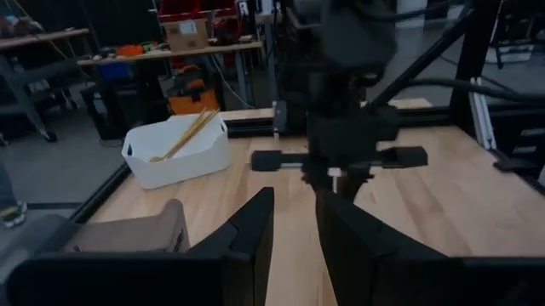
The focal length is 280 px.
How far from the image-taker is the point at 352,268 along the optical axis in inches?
2.83

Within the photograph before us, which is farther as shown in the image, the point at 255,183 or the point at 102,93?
the point at 102,93

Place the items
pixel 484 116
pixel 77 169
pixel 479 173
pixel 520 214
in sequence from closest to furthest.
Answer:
pixel 520 214, pixel 479 173, pixel 484 116, pixel 77 169

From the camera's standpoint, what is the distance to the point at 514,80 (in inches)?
124.09

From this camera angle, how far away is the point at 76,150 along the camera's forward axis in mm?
2667

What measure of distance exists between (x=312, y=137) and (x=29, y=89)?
3913 mm

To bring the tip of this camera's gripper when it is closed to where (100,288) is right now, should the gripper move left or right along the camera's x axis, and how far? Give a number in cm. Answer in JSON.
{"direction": "left", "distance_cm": 3.2}

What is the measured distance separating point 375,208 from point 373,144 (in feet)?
0.707

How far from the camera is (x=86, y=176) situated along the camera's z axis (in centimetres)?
222.5

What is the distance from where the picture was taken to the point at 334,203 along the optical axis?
0.090 meters

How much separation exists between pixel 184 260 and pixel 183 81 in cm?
284.9

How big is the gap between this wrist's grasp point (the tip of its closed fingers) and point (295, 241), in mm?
290

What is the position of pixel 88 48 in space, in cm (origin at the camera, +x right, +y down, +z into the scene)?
(-230.7, -134.3, 339.7)

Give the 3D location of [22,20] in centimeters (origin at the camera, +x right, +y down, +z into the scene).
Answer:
(-265.2, -142.3, 288.4)

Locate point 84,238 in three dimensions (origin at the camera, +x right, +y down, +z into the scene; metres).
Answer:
(-0.262, 0.115, 0.377)

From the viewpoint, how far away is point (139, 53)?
2.675m

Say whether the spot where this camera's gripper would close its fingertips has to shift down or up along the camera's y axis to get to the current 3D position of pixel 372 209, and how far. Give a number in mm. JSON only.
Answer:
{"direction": "down", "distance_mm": 63}

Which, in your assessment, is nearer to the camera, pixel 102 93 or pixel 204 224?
pixel 204 224

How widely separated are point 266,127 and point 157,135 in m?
0.249

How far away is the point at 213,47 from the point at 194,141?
2.232 m

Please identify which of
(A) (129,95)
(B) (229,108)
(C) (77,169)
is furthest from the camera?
(B) (229,108)

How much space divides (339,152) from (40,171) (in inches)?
117.21

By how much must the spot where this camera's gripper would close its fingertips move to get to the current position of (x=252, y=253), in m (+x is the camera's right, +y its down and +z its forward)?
(-0.015, 0.002, -0.050)

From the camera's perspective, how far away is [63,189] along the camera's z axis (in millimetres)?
2083

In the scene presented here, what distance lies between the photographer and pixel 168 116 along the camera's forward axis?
2.881 meters

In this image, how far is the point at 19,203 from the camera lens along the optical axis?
6.406ft

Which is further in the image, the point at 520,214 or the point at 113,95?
the point at 113,95
